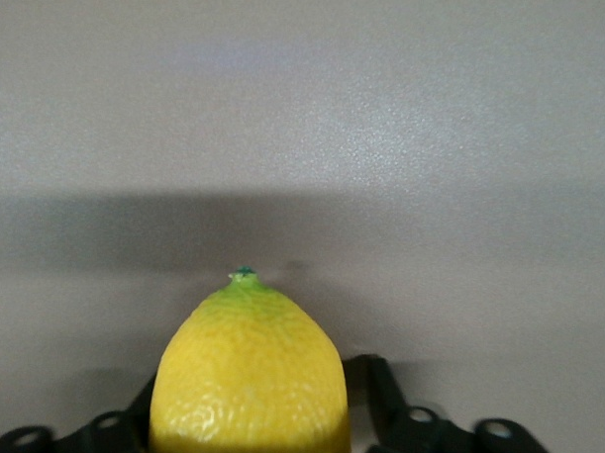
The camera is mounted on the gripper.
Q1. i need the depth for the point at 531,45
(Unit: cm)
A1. about 13.5 centimeters

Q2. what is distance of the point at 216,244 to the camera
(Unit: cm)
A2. about 14.1 centimeters

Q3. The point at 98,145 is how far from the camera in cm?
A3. about 13.7 centimeters

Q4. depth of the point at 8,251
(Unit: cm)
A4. about 14.0 centimeters

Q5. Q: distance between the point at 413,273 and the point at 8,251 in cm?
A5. about 15.1 centimeters

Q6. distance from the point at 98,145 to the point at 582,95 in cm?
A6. about 17.5 centimeters

